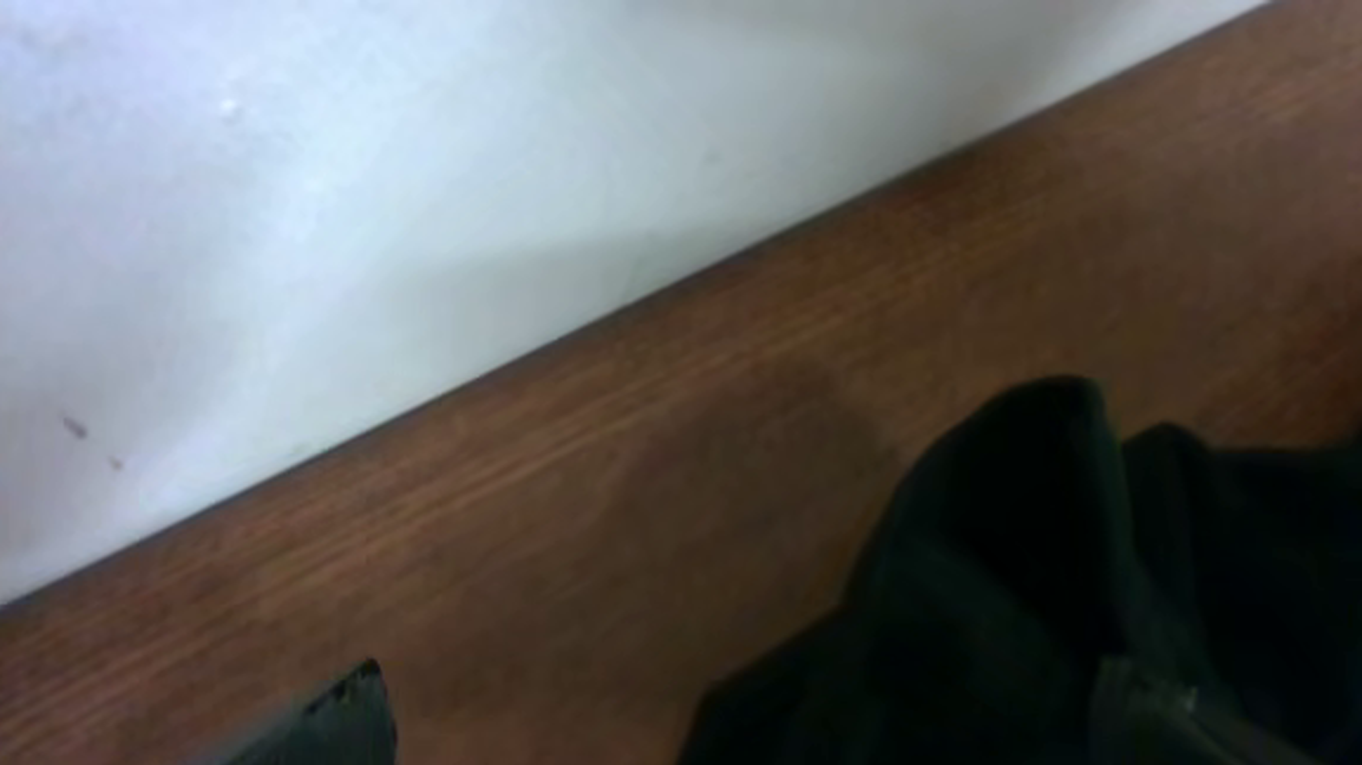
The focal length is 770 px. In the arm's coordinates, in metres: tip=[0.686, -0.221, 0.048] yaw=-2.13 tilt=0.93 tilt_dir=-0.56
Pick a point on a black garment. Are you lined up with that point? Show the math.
Black garment: at (1280, 574)
Where the gripper would land if lowered straight down: (738, 732)
Offset right in the image ≈ 0.103 m
Offset up in the image ≈ 0.028 m
Image right, in the arm's axes = (cos(yaw), sin(yaw)) = (cos(-2.13), sin(-2.13)) = (-0.531, -0.848)
Image up, in the arm's axes = (-sin(yaw), cos(yaw)) = (0.848, -0.531)
Move = offset right · image right + offset up · image up = 0.103 · (-0.531, -0.848) + 0.028 · (0.848, -0.531) = (-0.031, -0.102) m
Target = tip + move = (0.686, -0.221) + (-0.031, -0.102) = (0.655, -0.323) m
Distance to move = √((-0.031)² + (-0.102)²) = 0.107 m
Lined up (within 0.02 m)? 0.107 ≥ 0.02, so no
